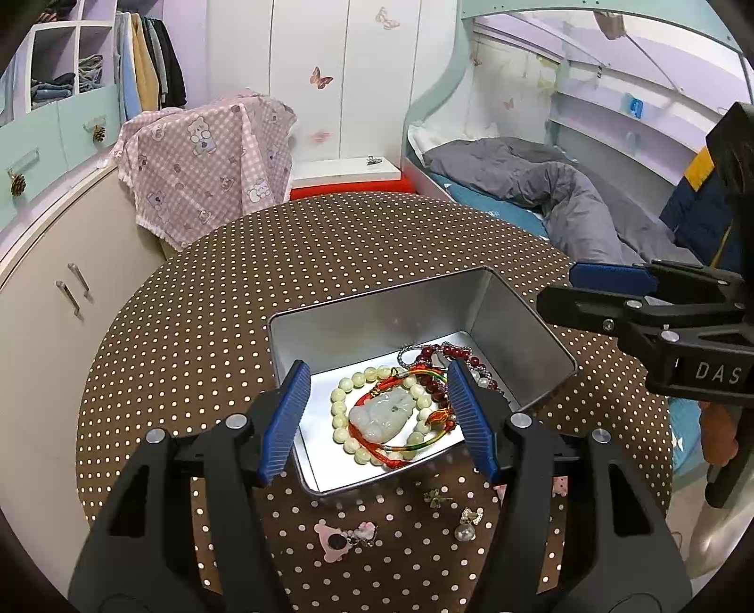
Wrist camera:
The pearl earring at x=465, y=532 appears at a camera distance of 113 millimeters.
